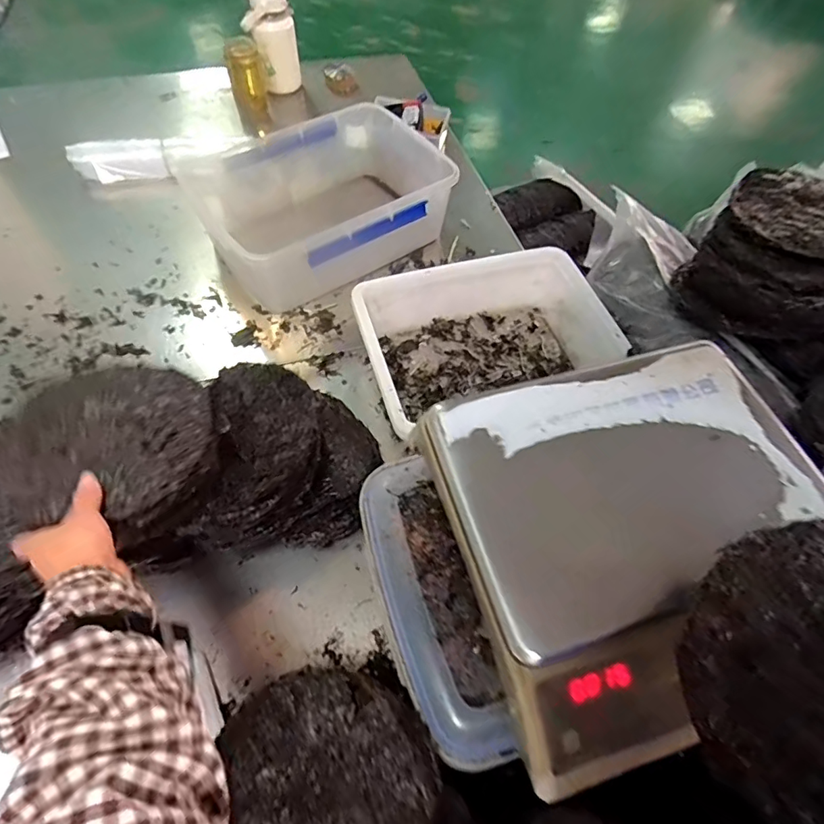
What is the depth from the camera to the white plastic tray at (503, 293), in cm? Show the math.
Opposite edges: (371, 367), (589, 284)
True size parallel to the image plane ≈ 37.2 cm
Size in the image = sqrt((589 - 371)^2 + (367 - 284)^2) = 233 px
Focal length ≈ 510 px
Distance from the camera = focal length * true size / size in the image = 510 * 37.2 / 233 = 81.4 cm
